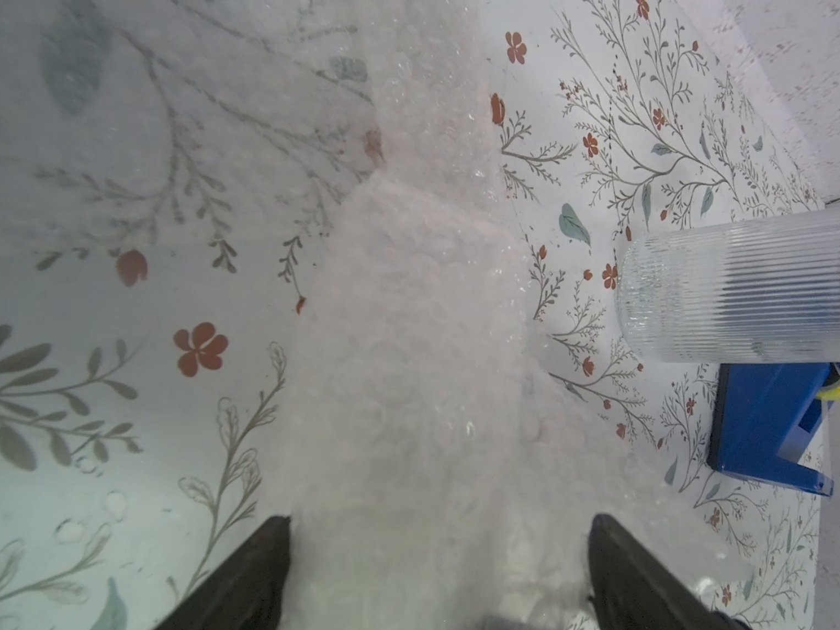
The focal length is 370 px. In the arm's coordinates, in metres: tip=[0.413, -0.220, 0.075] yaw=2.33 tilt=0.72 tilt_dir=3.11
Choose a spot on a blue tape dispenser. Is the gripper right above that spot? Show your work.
Blue tape dispenser: pixel (769, 428)
Spot straight below the gripper: (366, 458)
Offset right in the picture: about 0.320 m
Offset up in the picture: about -0.024 m (measured in the arm's xy plane; from this camera angle, the point appears above the landing spot)
Picture right, in the arm's axes = (cos(yaw), sin(yaw)) = (cos(2.33), sin(2.33)) = (-0.688, 0.725)
Picture up, in the arm's axes = (-sin(yaw), cos(yaw)) = (-0.725, -0.688)
Move = offset right * picture right + offset up * picture up = 0.320 * (-0.688, 0.725) + (-0.024) * (-0.725, -0.688) = (-0.203, 0.249) m
New position = tip + move = (0.413, -0.220) + (-0.203, 0.249) = (0.210, 0.029) m
Distance to move = sqrt((-0.203)^2 + 0.249^2) = 0.321 m
Lined up (within 0.02 m)? 0.321 >= 0.02, so no
